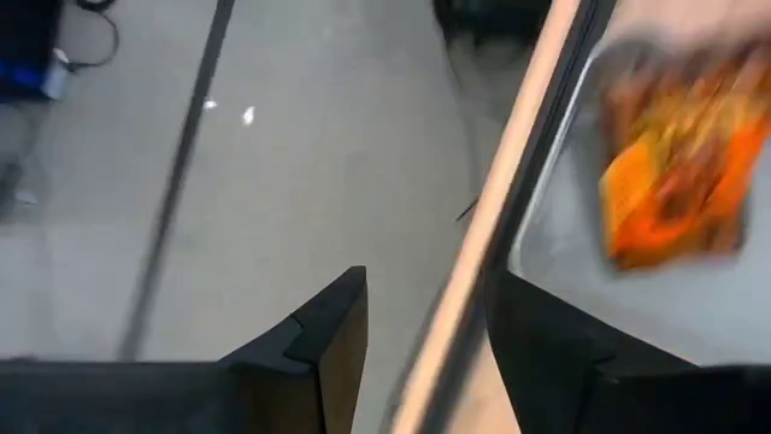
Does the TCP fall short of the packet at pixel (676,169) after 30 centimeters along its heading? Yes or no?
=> No.
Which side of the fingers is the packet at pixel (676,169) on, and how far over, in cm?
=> 14.3 right
